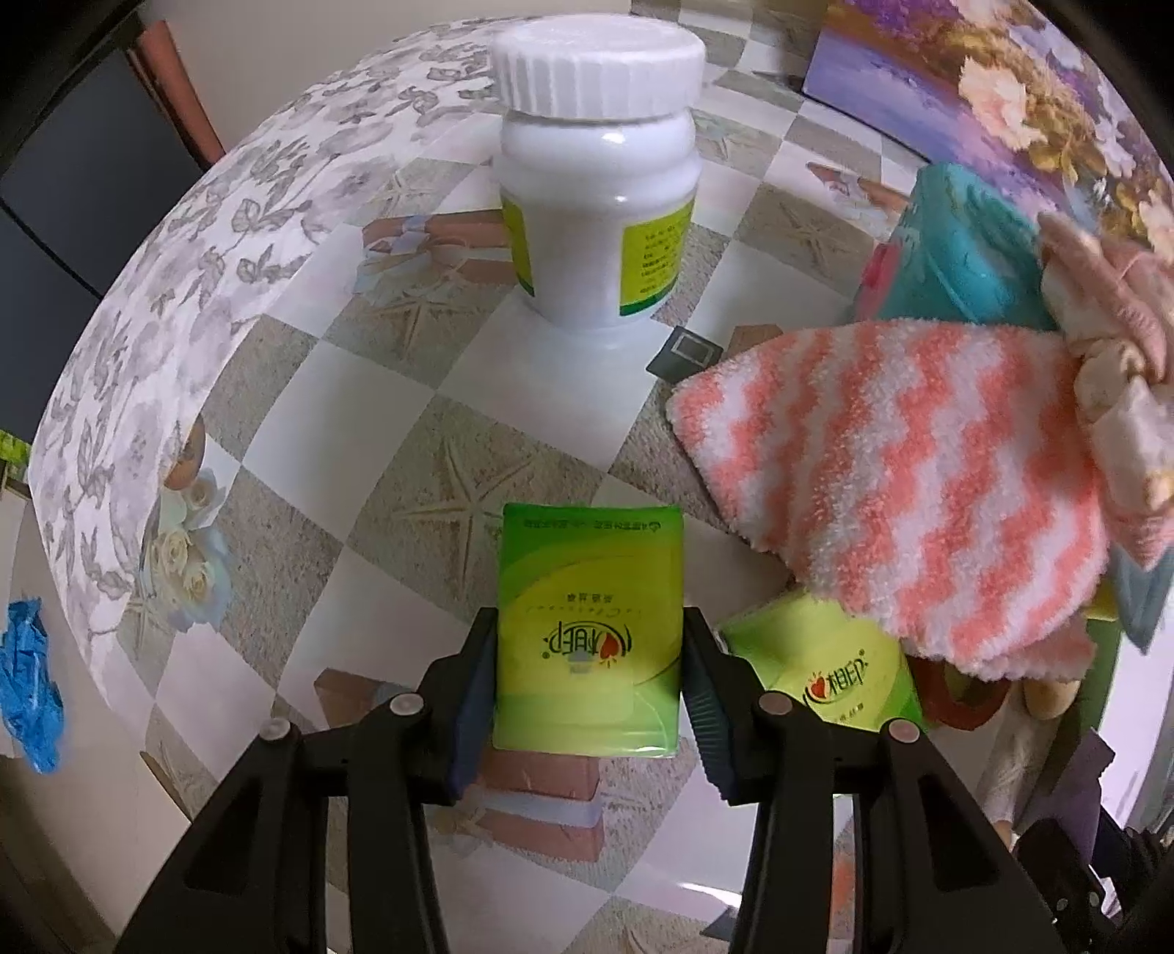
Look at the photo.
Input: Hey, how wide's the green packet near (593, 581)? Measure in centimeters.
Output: around 4.4 cm
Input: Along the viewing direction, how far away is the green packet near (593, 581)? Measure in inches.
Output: around 4.2 in
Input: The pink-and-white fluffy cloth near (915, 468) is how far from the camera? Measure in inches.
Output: around 3.1 in
